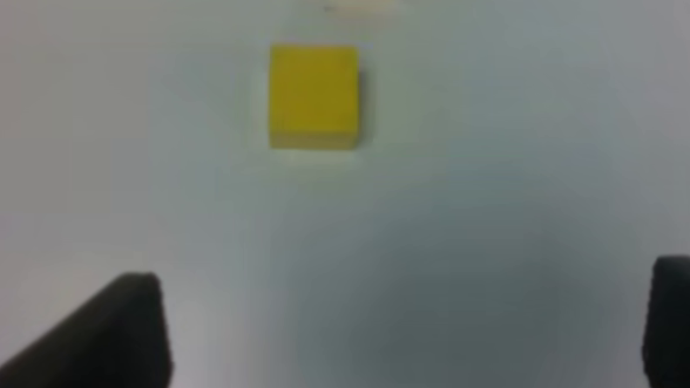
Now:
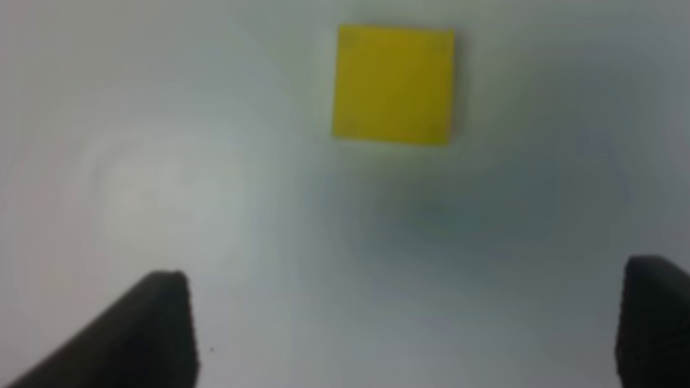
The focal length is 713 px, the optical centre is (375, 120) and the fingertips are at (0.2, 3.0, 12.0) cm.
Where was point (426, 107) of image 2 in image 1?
[340, 102]
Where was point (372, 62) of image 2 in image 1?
[297, 71]
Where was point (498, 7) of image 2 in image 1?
[391, 45]
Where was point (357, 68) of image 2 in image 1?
[285, 76]
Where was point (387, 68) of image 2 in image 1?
[309, 75]
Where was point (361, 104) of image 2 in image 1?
[290, 102]
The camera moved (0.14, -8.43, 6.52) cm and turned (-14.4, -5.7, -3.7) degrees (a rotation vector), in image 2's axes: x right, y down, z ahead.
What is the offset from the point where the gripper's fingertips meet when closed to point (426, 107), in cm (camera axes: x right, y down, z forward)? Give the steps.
Same point in image 1: (340, 102)
Lens distortion: small
Corrected for the turn = (340, 102) rotated by (14.4, 5.7, 3.7) degrees = (419, -82)
Disparity in y = -82 - 107 = -189 px
Pixels from centre = -82 - 120 = -202 px
Depth = (focal length · move down - pixels from centre · move ahead) / disparity = (713 · (-8.43) - (-202) · 6.52) / (-189) = (-6010.59 - (-1317.04)) / (-189) = -4693.55 / (-189) = 24.8 cm
Right of the camera = (x - centre x) · depth / focal length = (426 - 375) · 24.8 / 713 = 1.8 cm
Down from the camera = (y - centre y) · depth / focal length = (107 - 120) · 24.8 / 713 = -0.5 cm
From the fingertips = (right, down, depth) - fingertips = (1.8, -0.5, 24.8) - (0.2, 3.0, 12.0) = (1.6, -3.5, 12.8) cm
Would closing now pinch that exact spot? no
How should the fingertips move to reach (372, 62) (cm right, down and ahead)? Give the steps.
Same point in image 1: (297, 71)
Lens distortion: small
Corrected for the turn = (297, 71) rotated by (14.4, 5.7, 3.7) degrees = (376, -118)
Disparity in y = -118 - 62 = -180 px
Pixels from centre = -118 - 120 = -238 px
Depth = (focal length · move down - pixels from centre · move ahead) / disparity = (713 · (-8.43) - (-238) · 6.52) / (-180) = (-6010.59 - (-1551.76)) / (-180) = -4458.83 / (-180) = 24.8 cm
Right of the camera = (x - centre x) · depth / focal length = (372 - 375) · 24.8 / 713 = -0.1 cm
Down from the camera = (y - centre y) · depth / focal length = (62 - 120) · 24.8 / 713 = -2.0 cm
From the fingertips = (right, down, depth) - fingertips = (-0.1, -2.0, 24.8) - (0.2, 3.0, 12.0) = (-0.3, -5.0, 12.8) cm
Would closing now pinch that exact spot? no
